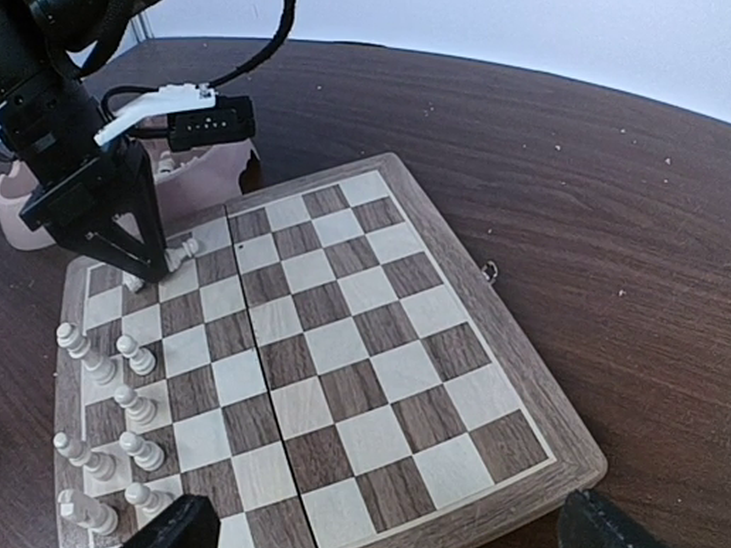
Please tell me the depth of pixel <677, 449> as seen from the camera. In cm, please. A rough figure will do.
About 22 centimetres from the camera.

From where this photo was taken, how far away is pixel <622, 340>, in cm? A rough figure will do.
Looks like 27 centimetres.

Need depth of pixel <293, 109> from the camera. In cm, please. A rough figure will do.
Maybe 51 centimetres.

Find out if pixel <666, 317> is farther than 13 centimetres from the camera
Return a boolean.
true

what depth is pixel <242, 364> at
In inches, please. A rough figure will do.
Around 10 inches.

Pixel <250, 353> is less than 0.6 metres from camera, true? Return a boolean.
true

